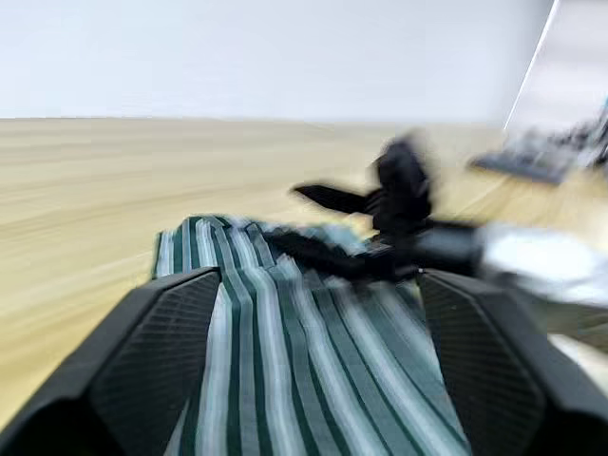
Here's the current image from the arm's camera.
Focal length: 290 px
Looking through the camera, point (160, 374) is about 0.066 m away.
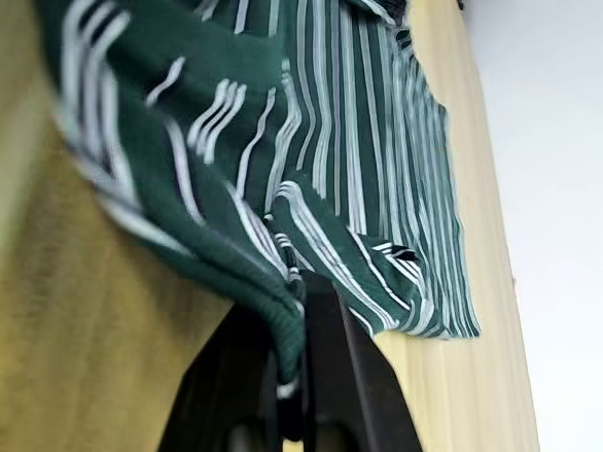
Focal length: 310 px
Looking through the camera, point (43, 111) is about 0.082 m away.
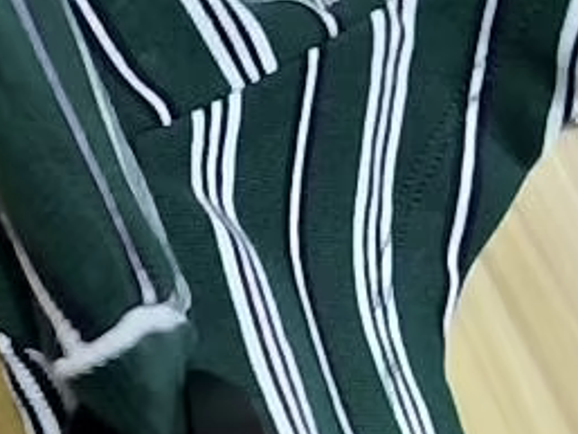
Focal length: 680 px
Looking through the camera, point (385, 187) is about 0.180 m away.
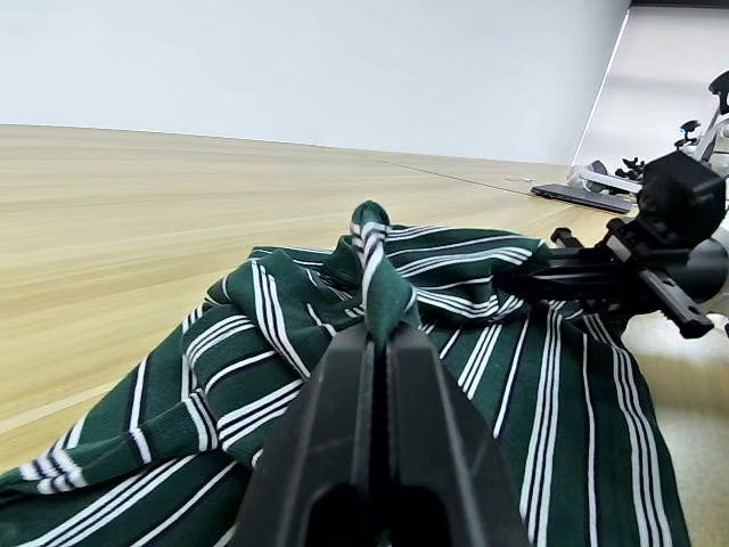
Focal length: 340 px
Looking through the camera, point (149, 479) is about 0.110 m away.
